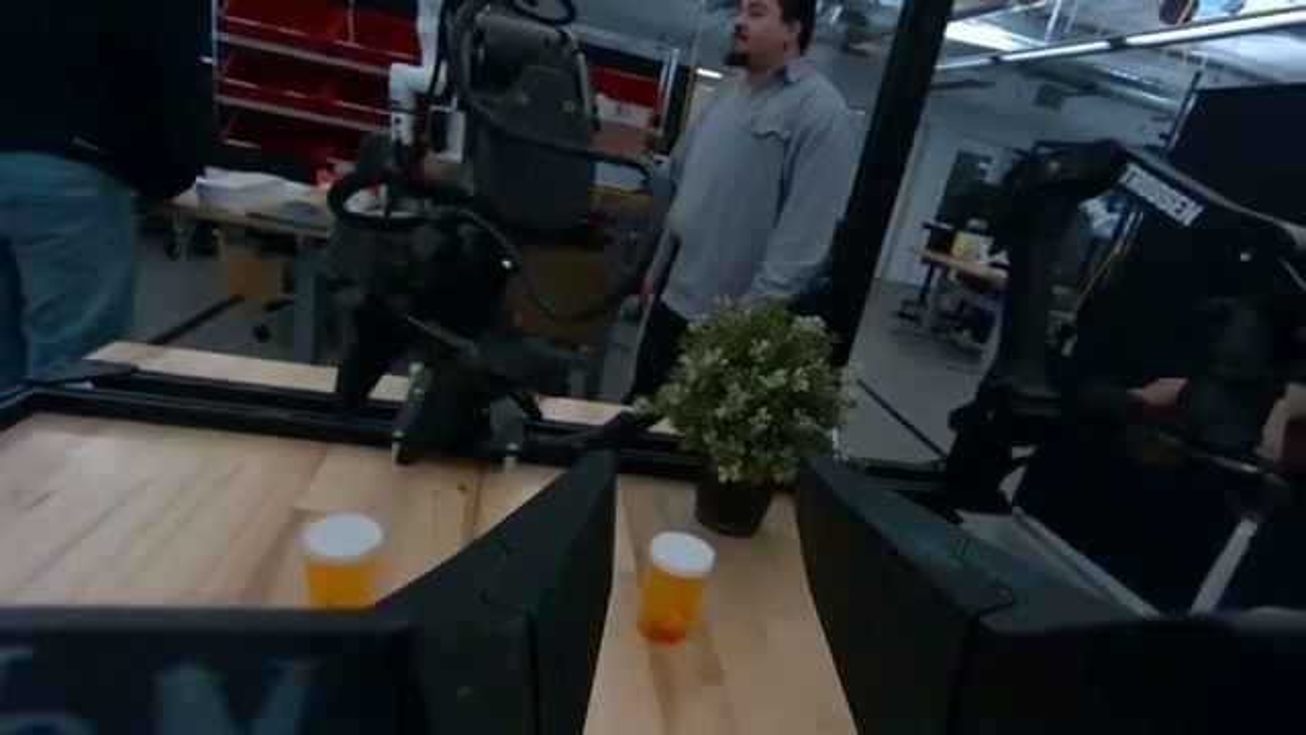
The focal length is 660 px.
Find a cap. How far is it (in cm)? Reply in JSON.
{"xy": [682, 554], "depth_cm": 47.1}
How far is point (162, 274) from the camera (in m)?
3.501
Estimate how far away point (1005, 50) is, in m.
5.033
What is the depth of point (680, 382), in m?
0.575
